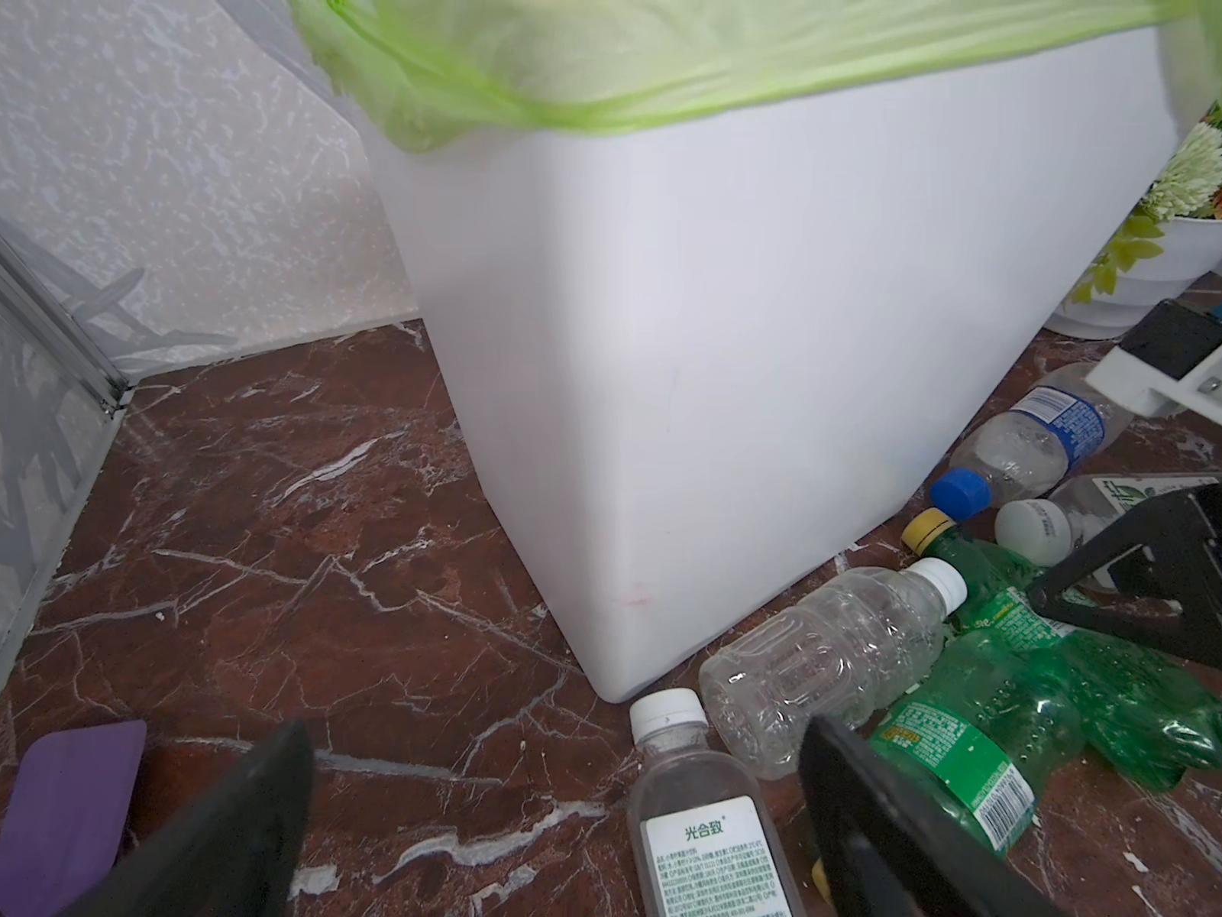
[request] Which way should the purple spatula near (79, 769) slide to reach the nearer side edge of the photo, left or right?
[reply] left
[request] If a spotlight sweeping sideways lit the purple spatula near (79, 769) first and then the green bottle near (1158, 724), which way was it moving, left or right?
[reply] right
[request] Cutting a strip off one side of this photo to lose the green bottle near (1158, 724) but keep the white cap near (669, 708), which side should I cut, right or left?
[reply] right
